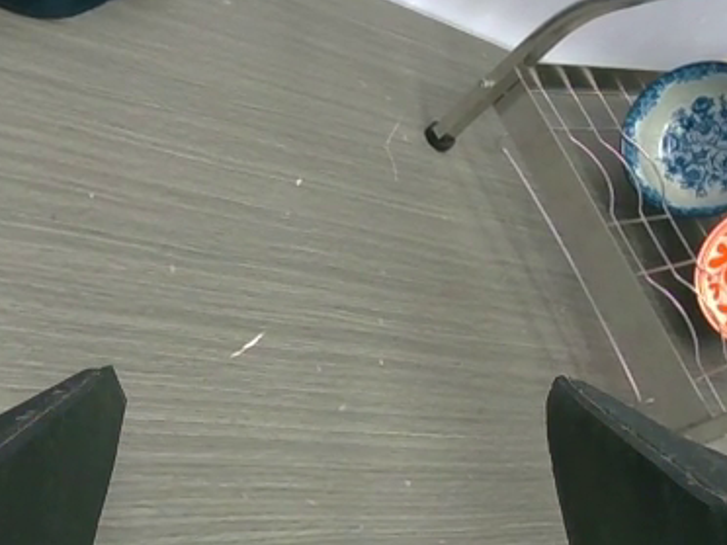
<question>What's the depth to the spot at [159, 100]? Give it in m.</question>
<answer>approximately 0.447 m</answer>
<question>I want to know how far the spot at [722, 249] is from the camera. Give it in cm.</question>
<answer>approximately 59.3 cm</answer>
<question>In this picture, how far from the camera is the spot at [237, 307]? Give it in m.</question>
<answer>approximately 0.406 m</answer>
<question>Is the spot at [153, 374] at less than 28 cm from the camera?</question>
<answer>no</answer>
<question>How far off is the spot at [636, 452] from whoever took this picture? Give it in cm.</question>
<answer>approximately 10.6 cm</answer>
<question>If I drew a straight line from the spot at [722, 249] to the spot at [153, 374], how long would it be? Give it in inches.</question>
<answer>approximately 17.6 in</answer>
